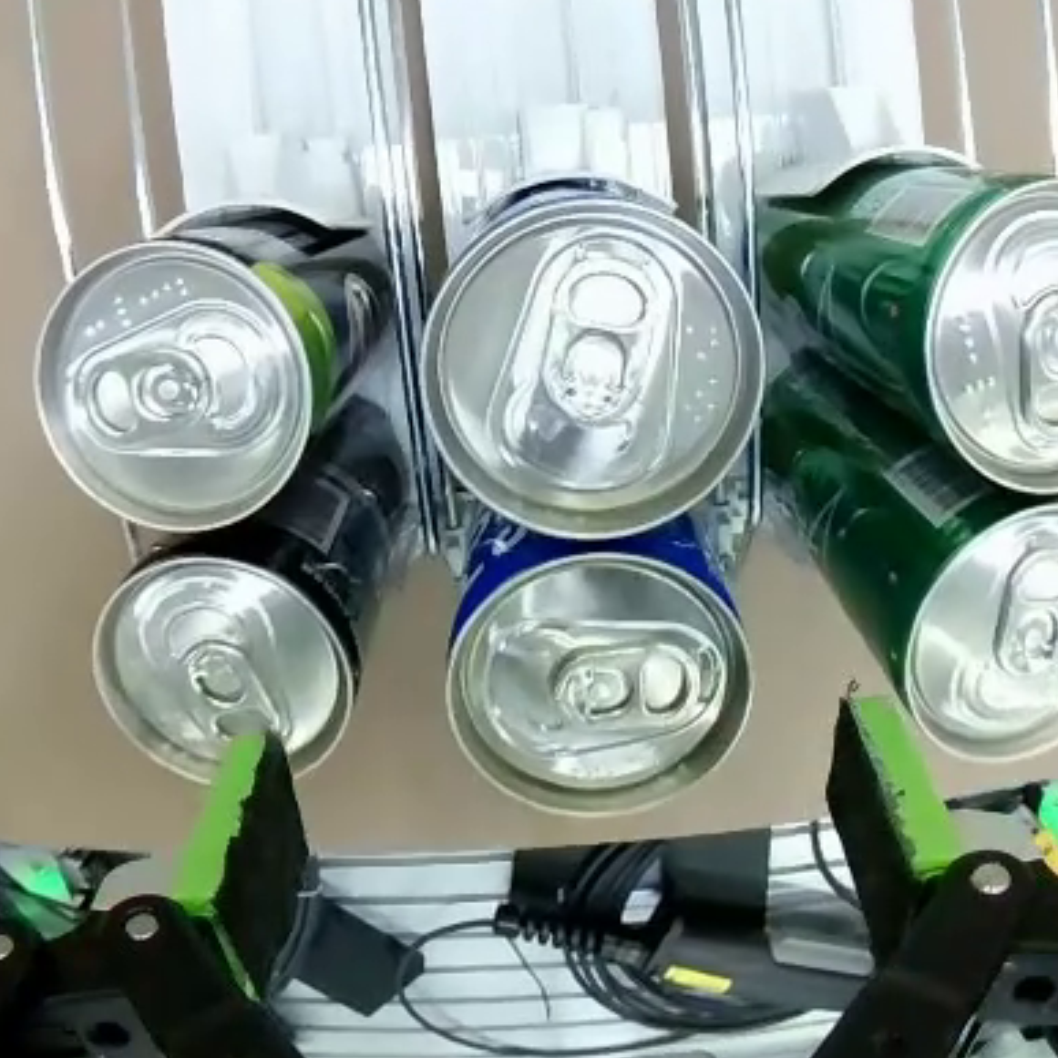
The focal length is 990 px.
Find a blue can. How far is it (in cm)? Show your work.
Position in the image: (594, 654)
Edges: (449, 660), (747, 668)
Size in the image = sqrt((747 - 449)^2 + (668 - 660)^2) = 298 px
Physical size: about 5.0 cm
Distance from the camera = focal length * physical size / size in the image = 990 * 5.0 / 298 = 16.6 cm
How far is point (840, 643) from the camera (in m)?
0.315
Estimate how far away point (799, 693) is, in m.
0.320
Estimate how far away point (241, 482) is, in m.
0.169
